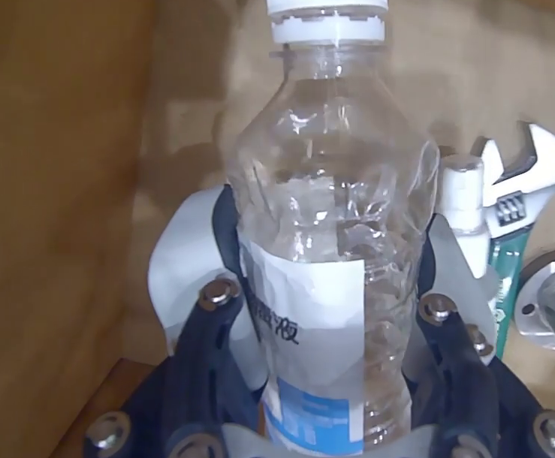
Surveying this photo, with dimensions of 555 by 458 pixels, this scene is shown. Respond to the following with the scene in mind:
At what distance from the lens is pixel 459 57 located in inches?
5.23

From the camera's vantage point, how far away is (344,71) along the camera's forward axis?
0.306ft

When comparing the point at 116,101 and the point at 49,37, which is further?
the point at 116,101

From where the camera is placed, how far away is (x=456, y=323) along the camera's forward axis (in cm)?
8.1

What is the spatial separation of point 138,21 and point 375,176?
0.364 ft

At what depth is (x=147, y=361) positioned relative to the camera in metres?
0.22

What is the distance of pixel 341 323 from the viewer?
0.320ft

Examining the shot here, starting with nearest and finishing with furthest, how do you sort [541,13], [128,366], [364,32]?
[364,32]
[541,13]
[128,366]

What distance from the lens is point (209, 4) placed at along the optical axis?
0.14 metres

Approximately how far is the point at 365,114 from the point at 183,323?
0.07m

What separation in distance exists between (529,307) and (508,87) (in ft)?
0.37

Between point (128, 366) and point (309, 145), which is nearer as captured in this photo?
point (309, 145)

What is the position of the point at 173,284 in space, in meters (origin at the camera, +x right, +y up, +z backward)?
(-0.029, -0.016, -0.105)

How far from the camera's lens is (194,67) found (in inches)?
5.98

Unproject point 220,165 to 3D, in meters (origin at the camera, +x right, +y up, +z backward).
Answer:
(-0.025, 0.029, -0.167)

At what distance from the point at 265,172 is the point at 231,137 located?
7.4 centimetres

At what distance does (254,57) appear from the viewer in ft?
0.48

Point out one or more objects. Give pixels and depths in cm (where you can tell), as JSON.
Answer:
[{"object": "clear plastic bottle", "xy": [324, 160]}, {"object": "adjustable wrench", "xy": [519, 175], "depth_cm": 14.3}, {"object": "narrow white tube", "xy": [464, 197]}]
